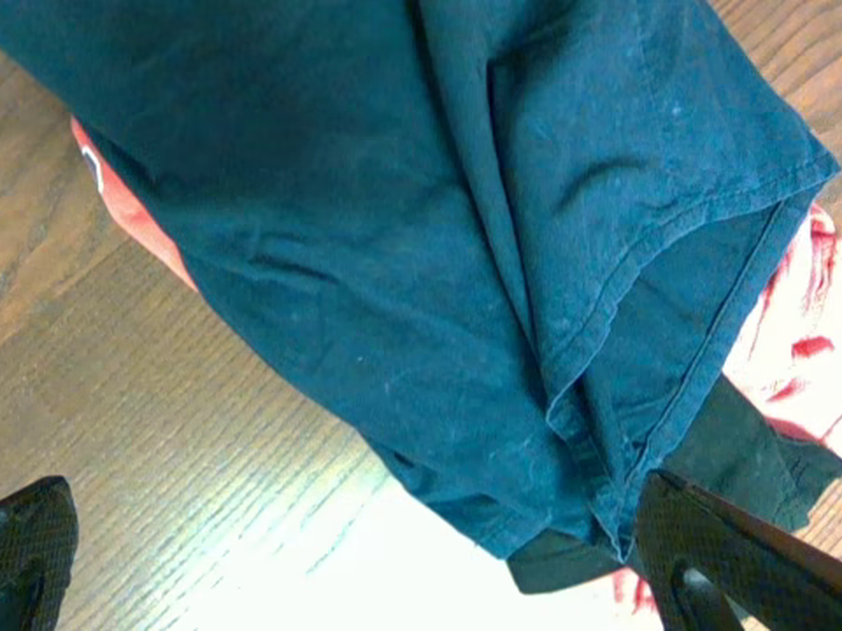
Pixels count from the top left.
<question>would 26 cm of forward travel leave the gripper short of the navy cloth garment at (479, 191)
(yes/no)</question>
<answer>no</answer>
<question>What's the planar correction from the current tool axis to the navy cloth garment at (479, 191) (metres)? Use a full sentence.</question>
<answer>The in-plane displacement from the gripper axis to the navy cloth garment at (479, 191) amounts to 0.048 m to the right and 0.024 m up.</answer>
